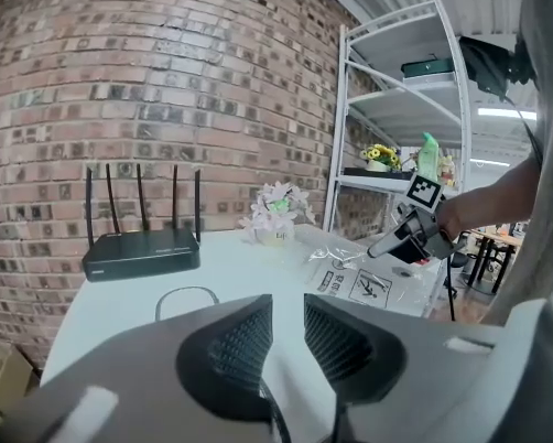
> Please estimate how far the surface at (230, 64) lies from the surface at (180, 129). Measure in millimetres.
314 mm
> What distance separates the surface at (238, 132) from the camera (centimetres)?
55.4 cm
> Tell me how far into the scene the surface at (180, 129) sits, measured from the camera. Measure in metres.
0.450 m
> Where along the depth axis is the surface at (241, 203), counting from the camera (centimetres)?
63.7 cm
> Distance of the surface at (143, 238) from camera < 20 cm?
Nope
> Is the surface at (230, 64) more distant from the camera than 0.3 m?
Yep
